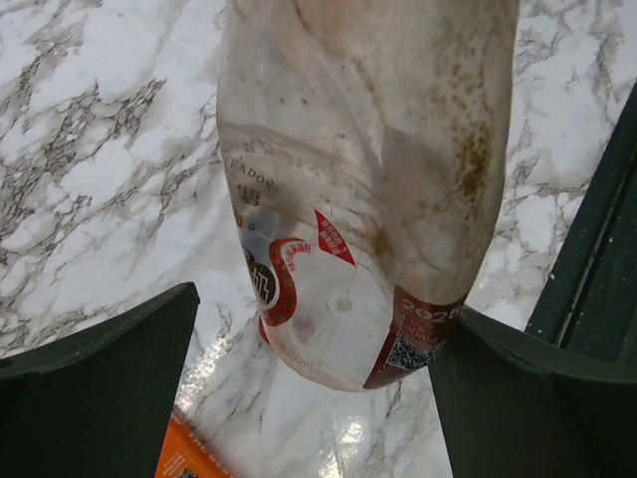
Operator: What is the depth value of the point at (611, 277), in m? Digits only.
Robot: 0.348
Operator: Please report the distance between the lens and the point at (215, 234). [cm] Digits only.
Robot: 30.9
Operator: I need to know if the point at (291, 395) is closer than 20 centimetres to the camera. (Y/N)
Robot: N.
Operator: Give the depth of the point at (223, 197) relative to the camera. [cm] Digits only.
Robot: 31.9
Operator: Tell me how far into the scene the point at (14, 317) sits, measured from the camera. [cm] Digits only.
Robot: 27.4
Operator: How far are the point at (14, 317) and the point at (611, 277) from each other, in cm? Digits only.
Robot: 48.6
